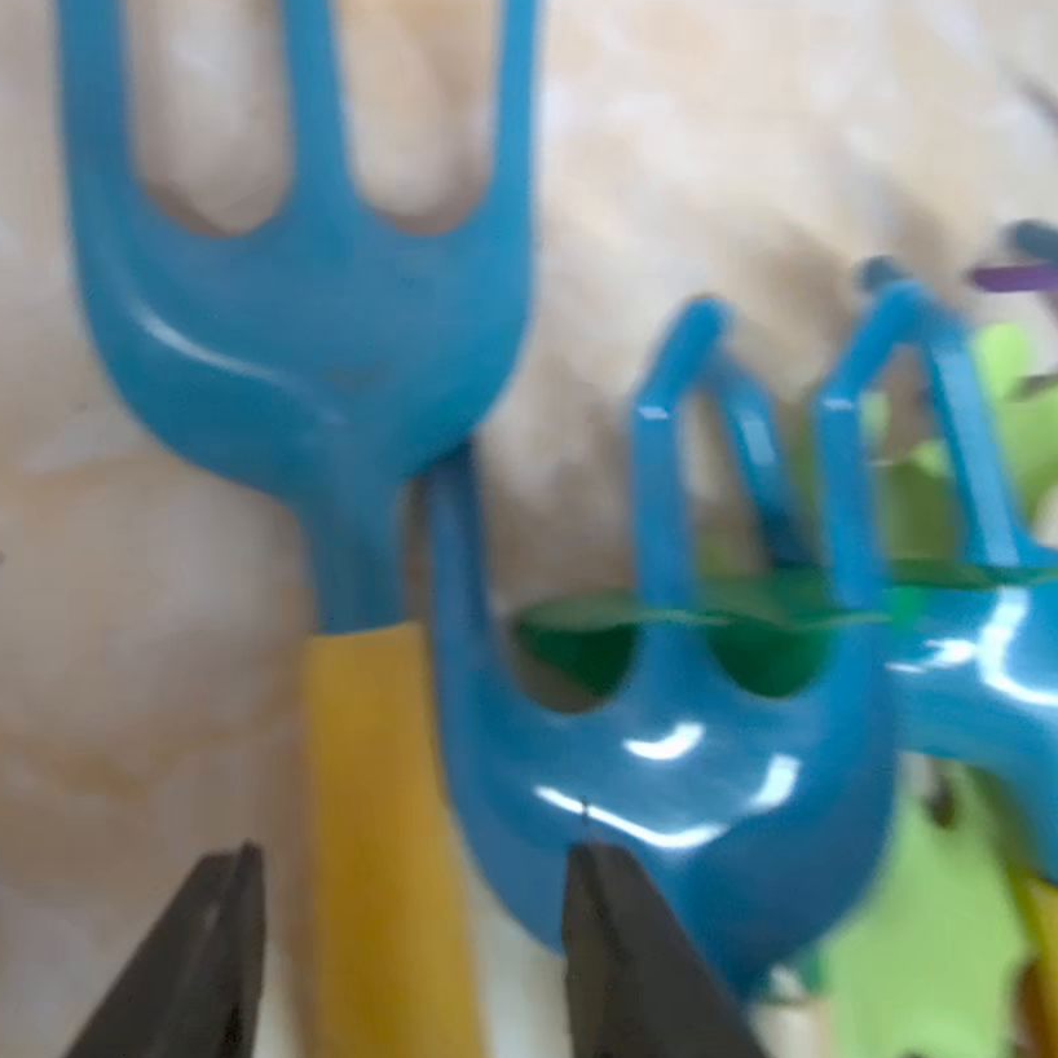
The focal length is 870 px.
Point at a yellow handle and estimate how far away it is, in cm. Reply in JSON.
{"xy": [365, 739], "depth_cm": 11.8}
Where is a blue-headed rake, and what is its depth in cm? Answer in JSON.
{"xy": [311, 334], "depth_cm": 12.4}
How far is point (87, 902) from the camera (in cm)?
11.9
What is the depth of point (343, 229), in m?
0.132
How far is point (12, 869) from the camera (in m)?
0.116
